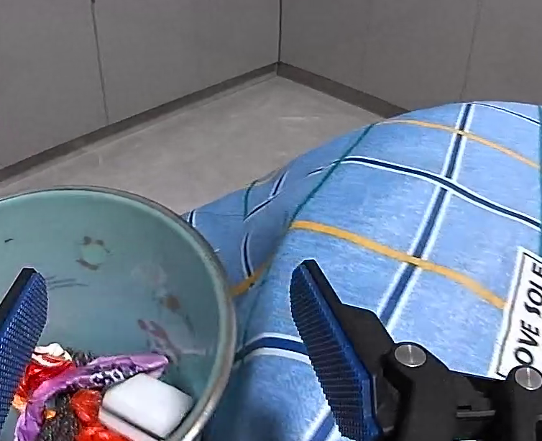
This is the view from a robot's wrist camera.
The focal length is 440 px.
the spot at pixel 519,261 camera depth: 0.237 m
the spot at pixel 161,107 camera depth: 1.504 m
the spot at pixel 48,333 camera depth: 0.338 m
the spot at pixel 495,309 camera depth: 0.210 m
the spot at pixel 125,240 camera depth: 0.300 m
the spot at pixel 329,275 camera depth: 0.222 m
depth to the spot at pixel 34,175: 1.233 m
